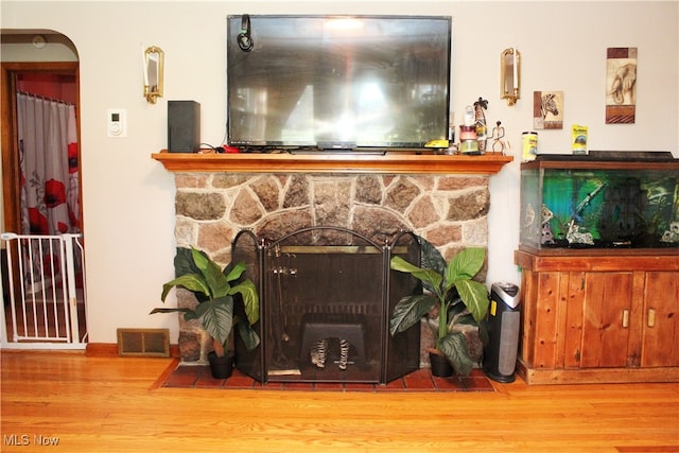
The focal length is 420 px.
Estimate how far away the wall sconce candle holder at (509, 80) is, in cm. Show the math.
Edge pixels: (510, 47), (509, 106)
Real span ≈ 34.5 cm
Apparent span = √((510 - 509)² + (106 - 47)²) = 59 px
Depth = focal length × real span / apparent span = 420 × 34.5 / 59 = 245.6 cm
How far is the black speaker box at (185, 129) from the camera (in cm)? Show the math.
Edge pixels: (183, 100), (183, 152)
Real span ≈ 29.6 cm
Apparent span = 152 - 100 = 52 px
Depth = focal length × real span / apparent span = 420 × 29.6 / 52 = 239.1 cm
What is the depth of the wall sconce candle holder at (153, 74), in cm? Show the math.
Edge pixels: (153, 45), (153, 103)
Real span ≈ 34.3 cm
Apparent span = 103 - 45 = 58 px
Depth = focal length × real span / apparent span = 420 × 34.3 / 58 = 248.4 cm
